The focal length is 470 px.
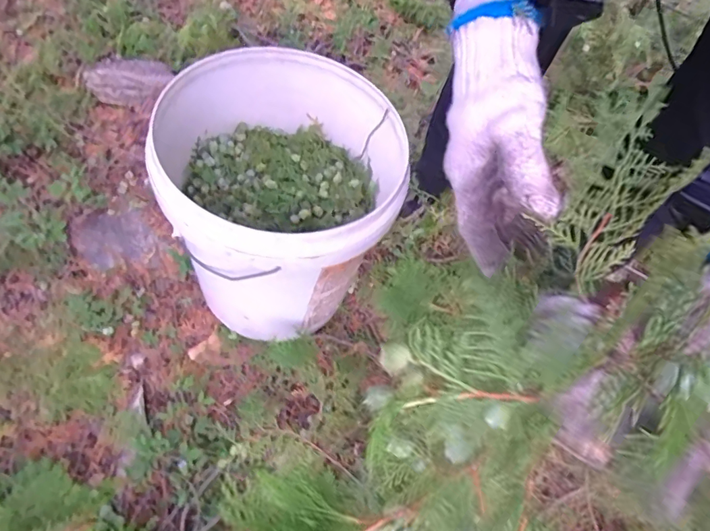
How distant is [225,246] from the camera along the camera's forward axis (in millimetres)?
488

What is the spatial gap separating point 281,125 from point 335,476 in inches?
20.85

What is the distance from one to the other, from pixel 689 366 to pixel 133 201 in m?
0.886

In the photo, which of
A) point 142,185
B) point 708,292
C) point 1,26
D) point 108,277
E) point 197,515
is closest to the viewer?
point 708,292

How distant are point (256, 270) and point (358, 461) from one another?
0.340m

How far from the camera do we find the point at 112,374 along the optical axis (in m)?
0.742

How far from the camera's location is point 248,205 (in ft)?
2.209

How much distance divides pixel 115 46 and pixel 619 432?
1168mm

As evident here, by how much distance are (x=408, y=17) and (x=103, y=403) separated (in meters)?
1.109

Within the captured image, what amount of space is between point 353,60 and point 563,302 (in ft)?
3.338

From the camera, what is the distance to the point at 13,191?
2.548 feet

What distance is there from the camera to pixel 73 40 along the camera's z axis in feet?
3.289

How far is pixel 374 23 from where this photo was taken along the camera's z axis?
3.902 feet

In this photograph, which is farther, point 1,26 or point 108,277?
point 1,26

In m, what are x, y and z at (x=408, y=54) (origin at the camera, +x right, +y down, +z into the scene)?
(0.135, -0.532, 1.178)

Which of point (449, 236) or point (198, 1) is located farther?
point (198, 1)

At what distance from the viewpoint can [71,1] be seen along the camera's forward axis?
3.489 ft

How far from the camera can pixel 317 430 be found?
0.667 meters

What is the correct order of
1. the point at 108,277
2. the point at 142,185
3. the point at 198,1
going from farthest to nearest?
the point at 198,1
the point at 142,185
the point at 108,277

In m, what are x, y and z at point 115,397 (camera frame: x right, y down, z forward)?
(-0.370, 0.204, 0.718)

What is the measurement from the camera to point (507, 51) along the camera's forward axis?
30.4 cm

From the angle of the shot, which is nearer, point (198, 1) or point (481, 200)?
point (481, 200)

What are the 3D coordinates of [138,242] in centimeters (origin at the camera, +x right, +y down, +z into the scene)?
(-38.9, -4.2, 83.6)
